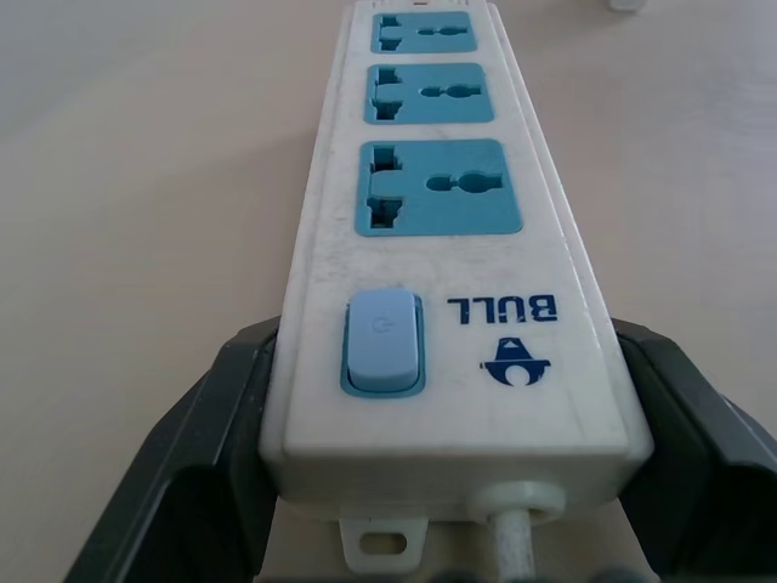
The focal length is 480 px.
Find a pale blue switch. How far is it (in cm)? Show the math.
Position in the image: (383, 344)
Edges: (345, 340), (419, 340)
Span in pixels = 419 - 345 = 74 px
True span: about 1.1 cm
Depth = focal length * true span / span in pixels = 480 * 1.1 / 74 = 7.1 cm
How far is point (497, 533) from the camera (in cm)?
6.8
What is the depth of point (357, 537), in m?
0.081
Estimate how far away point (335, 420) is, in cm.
6.6
